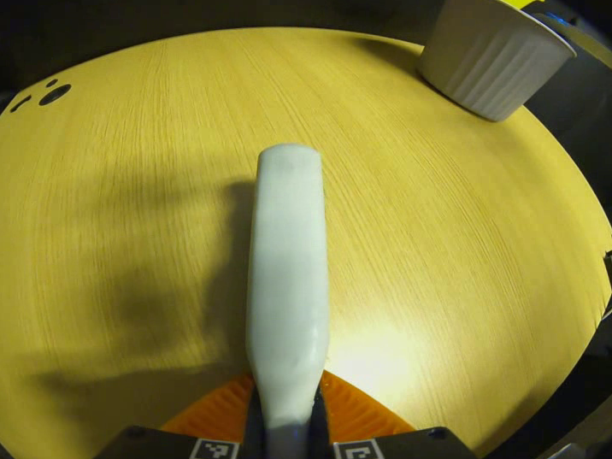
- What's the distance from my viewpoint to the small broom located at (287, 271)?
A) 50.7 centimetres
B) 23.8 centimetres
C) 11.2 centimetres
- C
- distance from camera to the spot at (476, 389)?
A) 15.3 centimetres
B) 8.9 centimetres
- A
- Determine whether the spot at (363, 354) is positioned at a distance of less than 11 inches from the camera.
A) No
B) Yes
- B
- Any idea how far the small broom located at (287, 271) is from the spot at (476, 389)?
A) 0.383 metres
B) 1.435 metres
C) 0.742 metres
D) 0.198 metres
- D
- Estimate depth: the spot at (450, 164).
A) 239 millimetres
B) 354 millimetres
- A
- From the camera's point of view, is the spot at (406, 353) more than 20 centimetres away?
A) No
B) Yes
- A
